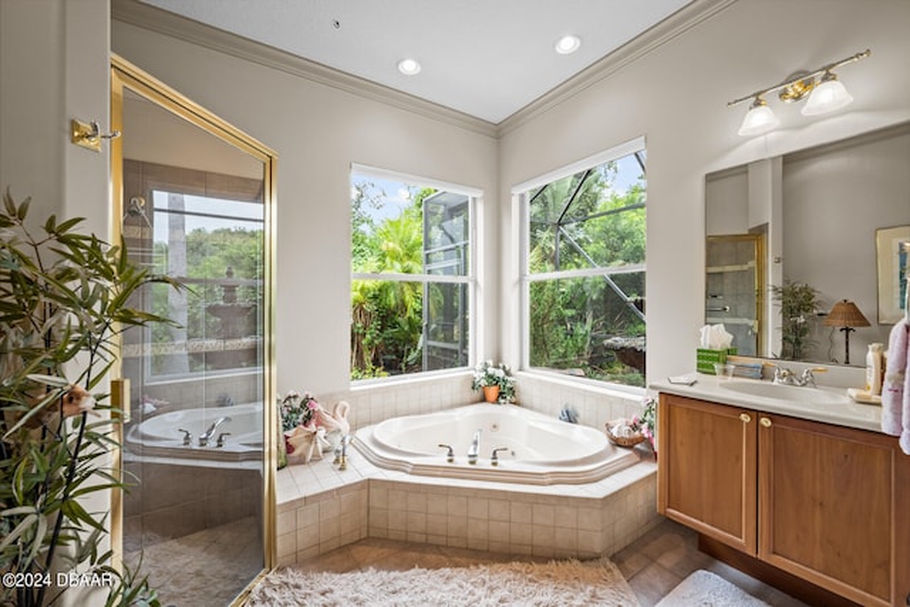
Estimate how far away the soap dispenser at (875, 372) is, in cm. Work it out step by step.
Opposite edges: (875, 342), (873, 395)
True size: about 20.7 cm
Apparent size = sqrt((875 - 873)^2 + (395 - 342)^2) = 53 px
Focal length: about 390 px
Depth = focal length * true size / apparent size = 390 * 20.7 / 53 = 152.3 cm
